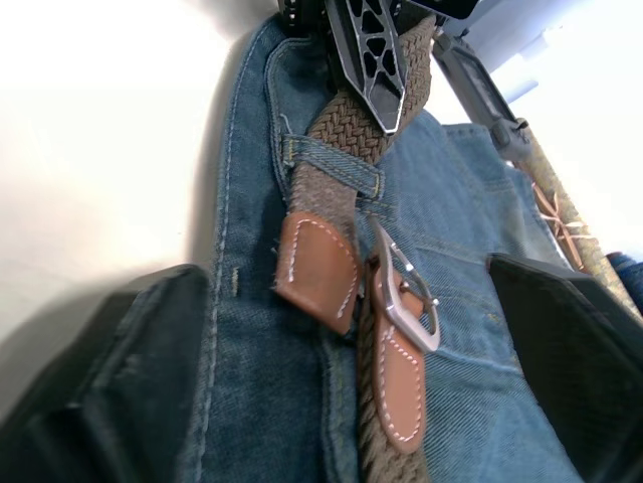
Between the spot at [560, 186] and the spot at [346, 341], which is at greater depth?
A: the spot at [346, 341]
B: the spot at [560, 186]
B: the spot at [560, 186]
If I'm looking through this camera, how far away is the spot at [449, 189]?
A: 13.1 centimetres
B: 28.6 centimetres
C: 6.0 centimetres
B: 28.6 centimetres
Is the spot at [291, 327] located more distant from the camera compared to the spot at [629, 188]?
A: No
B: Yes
A: No
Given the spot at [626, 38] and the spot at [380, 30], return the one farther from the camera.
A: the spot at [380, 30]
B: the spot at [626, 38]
B: the spot at [626, 38]
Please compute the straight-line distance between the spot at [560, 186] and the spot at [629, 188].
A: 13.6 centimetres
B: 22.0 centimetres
A: 13.6 centimetres
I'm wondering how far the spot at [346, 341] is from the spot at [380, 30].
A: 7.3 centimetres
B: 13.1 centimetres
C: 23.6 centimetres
B: 13.1 centimetres
